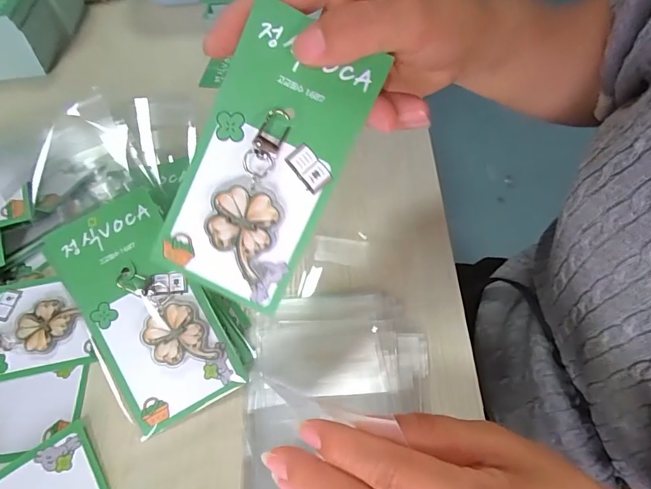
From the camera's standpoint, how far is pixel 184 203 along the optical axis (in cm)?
19.6

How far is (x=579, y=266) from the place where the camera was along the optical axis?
23.3cm

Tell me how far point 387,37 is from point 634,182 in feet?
0.444

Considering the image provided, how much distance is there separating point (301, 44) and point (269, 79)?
0.068ft

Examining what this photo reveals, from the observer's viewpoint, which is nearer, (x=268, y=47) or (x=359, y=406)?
(x=268, y=47)

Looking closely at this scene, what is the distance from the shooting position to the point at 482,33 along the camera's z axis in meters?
0.207

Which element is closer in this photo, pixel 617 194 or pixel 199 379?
pixel 617 194

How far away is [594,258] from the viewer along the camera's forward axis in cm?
22.0

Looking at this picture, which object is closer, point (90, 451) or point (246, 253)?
point (246, 253)

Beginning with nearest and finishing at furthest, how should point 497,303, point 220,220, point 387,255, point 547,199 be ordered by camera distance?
point 220,220 → point 387,255 → point 497,303 → point 547,199

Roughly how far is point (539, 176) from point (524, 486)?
3.947 feet

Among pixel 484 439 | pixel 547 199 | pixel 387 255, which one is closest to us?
pixel 484 439

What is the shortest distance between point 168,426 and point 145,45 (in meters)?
0.402

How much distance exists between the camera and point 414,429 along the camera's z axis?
16.5 centimetres

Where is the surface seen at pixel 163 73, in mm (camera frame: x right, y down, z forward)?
(-180, -190, 462)

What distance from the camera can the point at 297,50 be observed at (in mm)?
182

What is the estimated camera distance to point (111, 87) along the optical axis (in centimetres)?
45.3

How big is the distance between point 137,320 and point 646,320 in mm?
267

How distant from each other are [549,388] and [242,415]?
232mm

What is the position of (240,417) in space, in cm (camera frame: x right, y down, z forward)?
(-4.8, 9.7, 23.3)

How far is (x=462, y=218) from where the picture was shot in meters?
1.247

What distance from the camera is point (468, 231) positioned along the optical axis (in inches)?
49.01

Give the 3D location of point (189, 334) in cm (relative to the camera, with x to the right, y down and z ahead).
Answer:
(-7.8, 5.2, 23.9)
